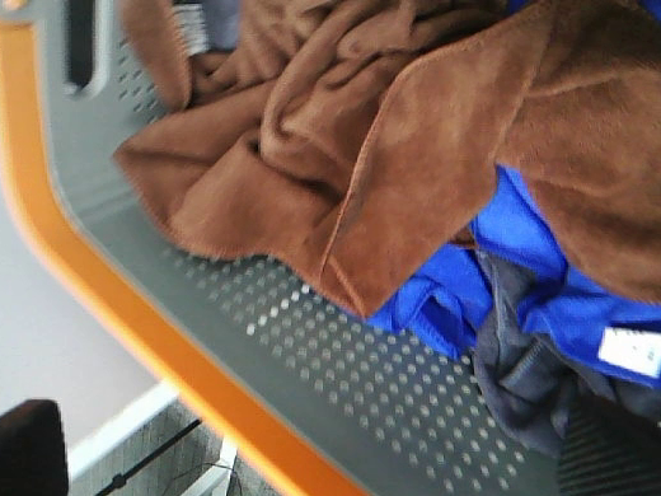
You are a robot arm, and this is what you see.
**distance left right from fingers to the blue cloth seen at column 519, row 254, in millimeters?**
Right 109mm

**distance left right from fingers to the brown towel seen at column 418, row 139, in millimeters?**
Right 52mm

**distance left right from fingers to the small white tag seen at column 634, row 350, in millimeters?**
Right 151mm

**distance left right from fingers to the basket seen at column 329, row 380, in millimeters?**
Right 12mm

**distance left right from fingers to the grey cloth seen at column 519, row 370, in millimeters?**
Right 117mm

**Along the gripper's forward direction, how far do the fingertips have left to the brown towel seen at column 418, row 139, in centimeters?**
19.6cm

